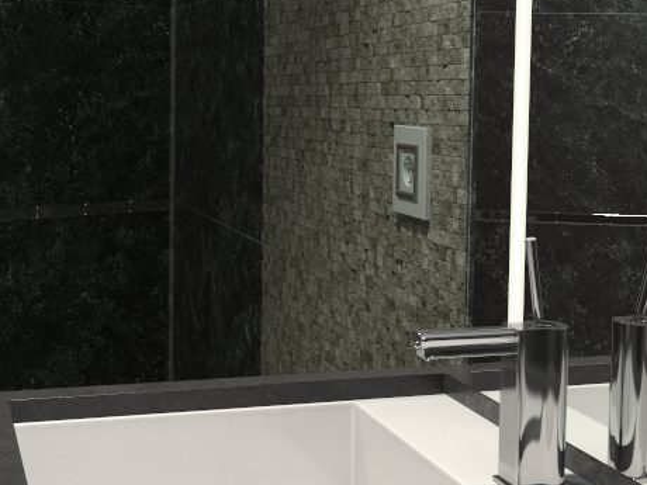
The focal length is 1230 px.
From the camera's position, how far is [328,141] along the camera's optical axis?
215 centimetres

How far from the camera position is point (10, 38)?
3176mm

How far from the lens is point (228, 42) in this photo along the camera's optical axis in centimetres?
288

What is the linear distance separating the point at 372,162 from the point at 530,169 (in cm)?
63

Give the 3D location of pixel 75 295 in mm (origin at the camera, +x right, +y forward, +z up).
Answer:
(-680, 3401, -144)

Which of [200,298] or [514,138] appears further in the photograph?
[200,298]

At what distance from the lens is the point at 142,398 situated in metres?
1.45

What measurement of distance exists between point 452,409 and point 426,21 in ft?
1.82

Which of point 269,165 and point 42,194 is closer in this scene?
point 269,165

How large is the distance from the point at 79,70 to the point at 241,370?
3.37 ft

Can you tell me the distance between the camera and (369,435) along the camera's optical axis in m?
1.47

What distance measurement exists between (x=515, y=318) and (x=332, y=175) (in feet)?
2.69

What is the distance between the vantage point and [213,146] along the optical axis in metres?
3.06

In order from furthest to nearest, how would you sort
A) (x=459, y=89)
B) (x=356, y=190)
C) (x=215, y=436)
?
(x=356, y=190), (x=459, y=89), (x=215, y=436)

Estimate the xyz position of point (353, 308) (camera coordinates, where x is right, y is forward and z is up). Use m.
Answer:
(0.05, 2.04, -0.11)

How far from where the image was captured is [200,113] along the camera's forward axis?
320 cm

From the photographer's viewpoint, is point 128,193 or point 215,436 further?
point 128,193

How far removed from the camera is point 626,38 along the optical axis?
3.71 feet

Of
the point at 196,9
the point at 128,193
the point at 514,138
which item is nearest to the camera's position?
the point at 514,138

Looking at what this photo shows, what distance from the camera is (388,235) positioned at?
6.15 feet

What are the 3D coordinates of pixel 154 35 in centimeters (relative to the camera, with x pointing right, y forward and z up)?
(-48, 349, 59)

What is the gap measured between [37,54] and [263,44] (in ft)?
3.01

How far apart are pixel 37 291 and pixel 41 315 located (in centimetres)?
7
